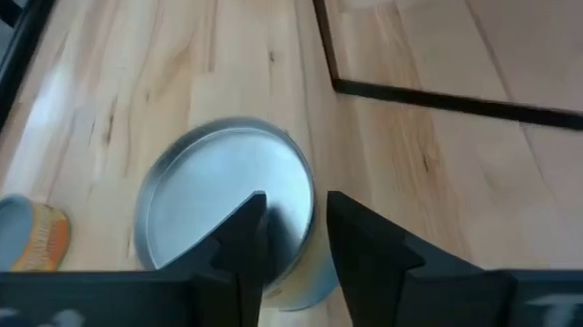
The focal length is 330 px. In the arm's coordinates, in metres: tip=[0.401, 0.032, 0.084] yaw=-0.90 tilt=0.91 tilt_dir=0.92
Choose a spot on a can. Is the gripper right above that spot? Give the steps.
Can: at (225, 204)
Going straight down, the gripper lands at: (295, 206)
Offset right in the image ≈ -0.024 m
Offset up in the image ≈ 0.002 m
Image right, in the arm's axes = (cos(yaw), sin(yaw)) = (cos(-0.90), sin(-0.90)) = (0.622, -0.783)
Image up, in the arm's axes = (-sin(yaw), cos(yaw)) = (0.783, 0.622)
Move = offset right · image right + offset up · image up = -0.024 · (0.622, -0.783) + 0.002 · (0.783, 0.622) = (-0.013, 0.020) m
New position = tip + move = (0.401, 0.032) + (-0.013, 0.020) = (0.388, 0.052) m
Length of the move = √((-0.013)² + 0.020²) = 0.024 m
Lined up (within 0.02 m)? 0.024 ≥ 0.02, so no
